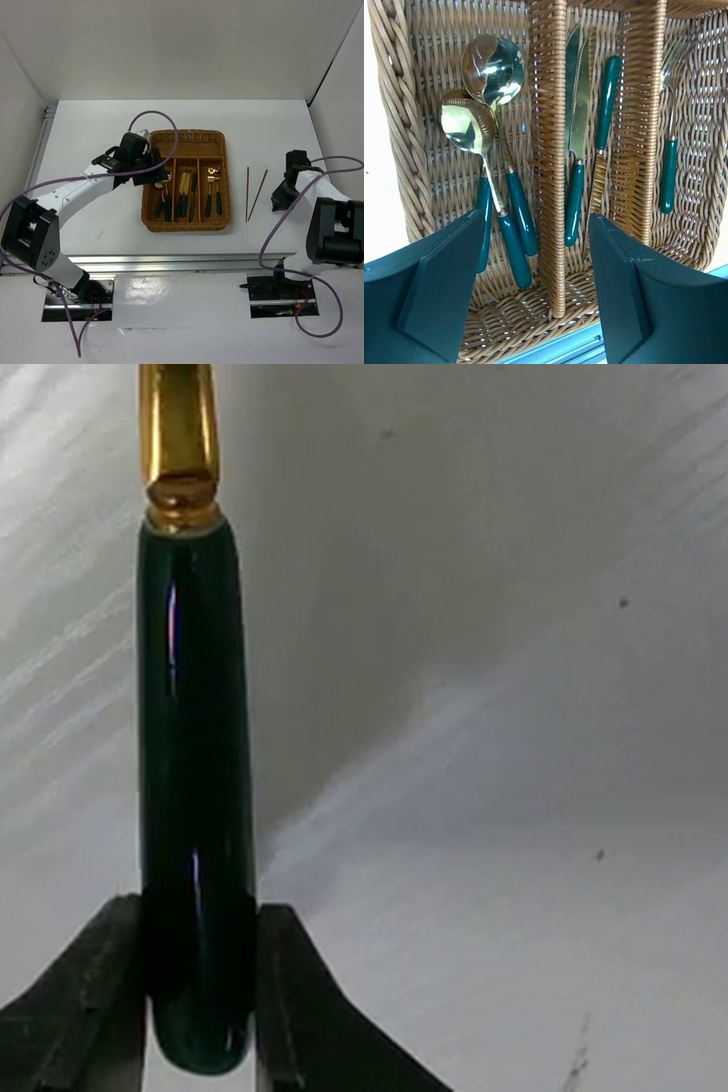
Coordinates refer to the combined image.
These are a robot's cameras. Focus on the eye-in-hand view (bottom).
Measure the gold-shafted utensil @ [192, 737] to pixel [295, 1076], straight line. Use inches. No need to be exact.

2 in

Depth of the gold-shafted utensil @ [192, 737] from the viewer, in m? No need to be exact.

0.12 m

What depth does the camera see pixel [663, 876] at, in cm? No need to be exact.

16 cm

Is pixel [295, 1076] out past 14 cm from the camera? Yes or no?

no

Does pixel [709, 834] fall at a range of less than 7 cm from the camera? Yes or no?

no

